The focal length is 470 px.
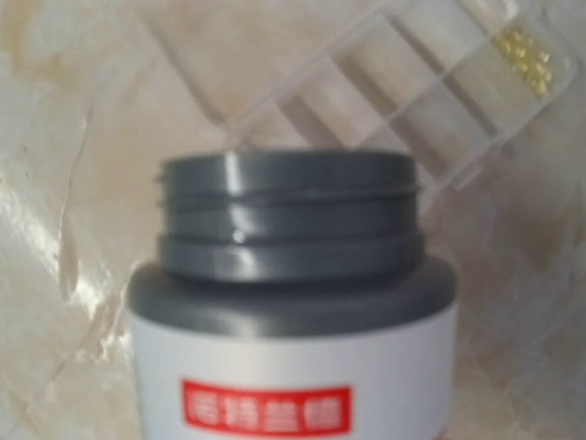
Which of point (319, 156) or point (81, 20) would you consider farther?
point (81, 20)

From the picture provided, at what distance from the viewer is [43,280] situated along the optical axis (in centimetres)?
17.8

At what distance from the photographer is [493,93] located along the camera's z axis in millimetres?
173

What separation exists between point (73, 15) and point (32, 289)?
0.117 m

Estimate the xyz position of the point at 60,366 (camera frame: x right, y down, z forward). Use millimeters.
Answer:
(-94, 60, 178)

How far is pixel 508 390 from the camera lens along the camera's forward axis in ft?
0.565

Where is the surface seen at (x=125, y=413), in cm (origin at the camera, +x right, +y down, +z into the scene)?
(-6.6, 7.9, 17.7)

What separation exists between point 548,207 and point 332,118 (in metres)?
0.093

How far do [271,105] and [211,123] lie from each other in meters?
0.024

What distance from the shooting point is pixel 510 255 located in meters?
0.173

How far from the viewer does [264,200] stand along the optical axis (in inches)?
2.26

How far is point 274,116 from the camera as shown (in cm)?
17.6

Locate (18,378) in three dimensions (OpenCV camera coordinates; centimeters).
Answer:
(-11.6, 6.8, 17.8)

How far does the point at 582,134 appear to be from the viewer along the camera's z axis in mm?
172

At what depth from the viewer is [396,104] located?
174mm

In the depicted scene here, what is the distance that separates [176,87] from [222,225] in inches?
5.24

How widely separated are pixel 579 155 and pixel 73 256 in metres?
0.209

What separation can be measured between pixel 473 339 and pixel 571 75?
11.6 cm

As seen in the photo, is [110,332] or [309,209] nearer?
[309,209]

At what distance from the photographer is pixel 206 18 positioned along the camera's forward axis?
0.581 feet

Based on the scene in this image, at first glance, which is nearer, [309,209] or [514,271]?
[309,209]
